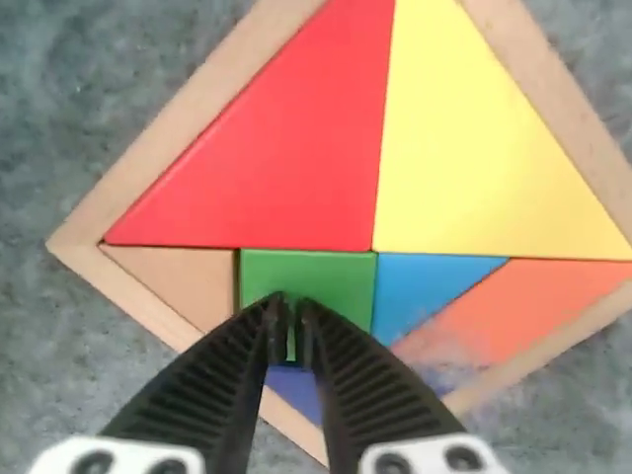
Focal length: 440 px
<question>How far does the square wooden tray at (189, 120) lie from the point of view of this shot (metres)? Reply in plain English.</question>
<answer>The depth is 0.101 m.</answer>
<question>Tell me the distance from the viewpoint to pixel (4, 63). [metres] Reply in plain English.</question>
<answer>Around 0.105 m.</answer>
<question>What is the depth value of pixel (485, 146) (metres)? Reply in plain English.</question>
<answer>0.104 m.</answer>
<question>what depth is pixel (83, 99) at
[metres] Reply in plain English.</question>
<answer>It's 0.108 m away.</answer>
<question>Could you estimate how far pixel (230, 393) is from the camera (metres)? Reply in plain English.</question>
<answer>Looks like 0.089 m.</answer>
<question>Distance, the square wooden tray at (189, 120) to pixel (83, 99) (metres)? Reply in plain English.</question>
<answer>It's about 0.029 m.</answer>
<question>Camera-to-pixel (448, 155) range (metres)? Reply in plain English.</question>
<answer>The depth is 0.104 m.</answer>
